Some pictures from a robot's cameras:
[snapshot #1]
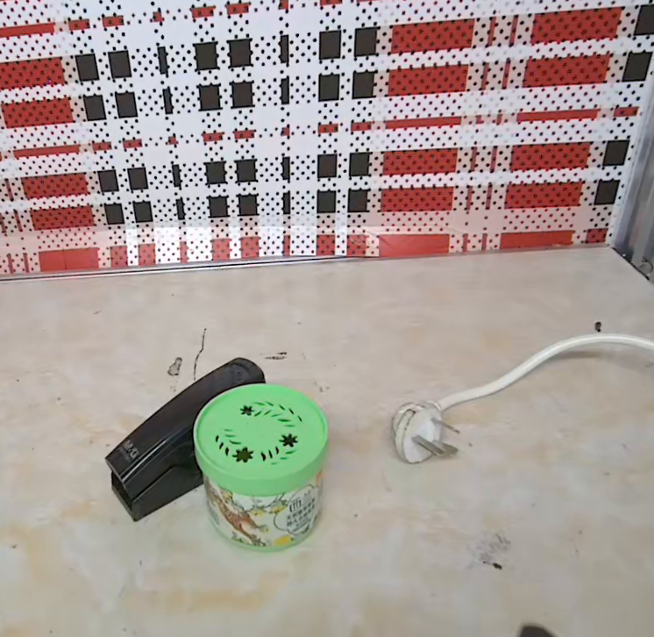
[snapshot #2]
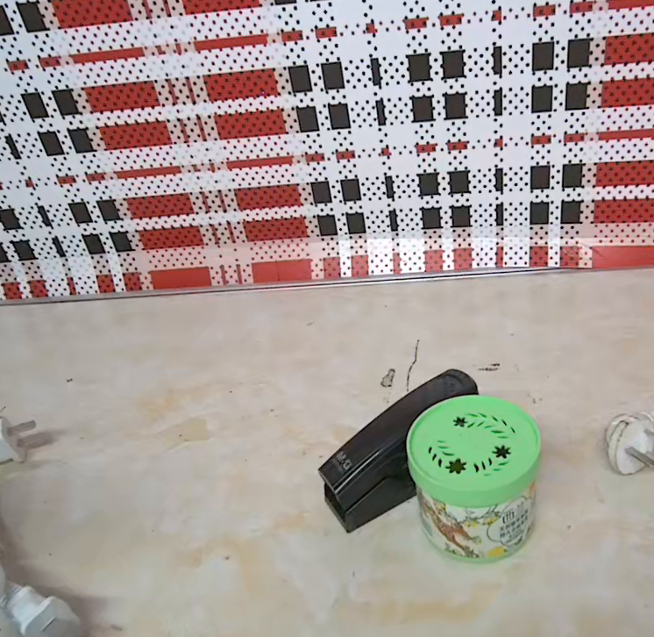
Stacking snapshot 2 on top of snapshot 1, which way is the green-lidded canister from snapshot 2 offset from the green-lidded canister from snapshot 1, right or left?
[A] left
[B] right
[B]

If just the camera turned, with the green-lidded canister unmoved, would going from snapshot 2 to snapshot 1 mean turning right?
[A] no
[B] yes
[B]

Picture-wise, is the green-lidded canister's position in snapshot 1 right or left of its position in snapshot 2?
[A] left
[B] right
[A]

